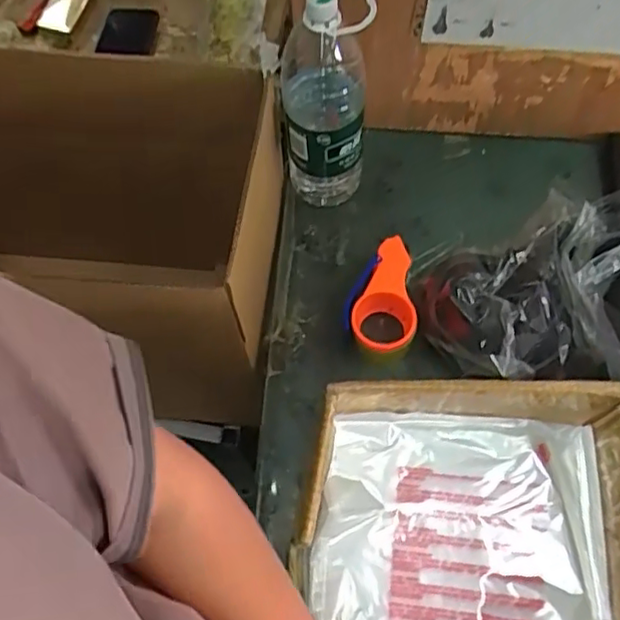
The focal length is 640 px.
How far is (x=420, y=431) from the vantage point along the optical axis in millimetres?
674

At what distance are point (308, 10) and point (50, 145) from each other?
1.463 ft

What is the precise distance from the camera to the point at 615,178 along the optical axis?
92.8 cm

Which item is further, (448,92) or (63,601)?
(448,92)

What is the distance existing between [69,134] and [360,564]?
26.51 inches

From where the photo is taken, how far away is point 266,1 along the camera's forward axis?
87.6cm

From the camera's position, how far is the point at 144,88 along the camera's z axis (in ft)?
2.581

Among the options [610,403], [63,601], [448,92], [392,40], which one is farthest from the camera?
[448,92]

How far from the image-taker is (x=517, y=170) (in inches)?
36.58

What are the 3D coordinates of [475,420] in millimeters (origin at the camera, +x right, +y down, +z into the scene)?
(174, 116, 673)

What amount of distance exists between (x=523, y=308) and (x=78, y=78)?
595mm

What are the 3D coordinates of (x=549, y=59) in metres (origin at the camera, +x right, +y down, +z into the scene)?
(0.302, -0.316, 0.812)

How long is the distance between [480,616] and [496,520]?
94 mm

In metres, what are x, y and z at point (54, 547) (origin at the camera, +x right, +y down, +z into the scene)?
(-0.087, 0.081, 0.216)

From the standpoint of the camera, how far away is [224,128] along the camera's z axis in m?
0.882

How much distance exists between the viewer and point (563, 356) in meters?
0.748

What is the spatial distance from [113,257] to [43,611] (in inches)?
40.48

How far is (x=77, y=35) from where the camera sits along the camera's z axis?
0.906 m

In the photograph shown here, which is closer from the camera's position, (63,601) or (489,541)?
(63,601)

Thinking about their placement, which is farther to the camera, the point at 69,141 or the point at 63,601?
the point at 69,141

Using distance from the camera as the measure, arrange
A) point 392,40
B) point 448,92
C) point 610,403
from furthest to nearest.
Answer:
point 448,92 → point 392,40 → point 610,403

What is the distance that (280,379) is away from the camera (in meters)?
0.813

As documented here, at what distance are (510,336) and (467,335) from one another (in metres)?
0.047
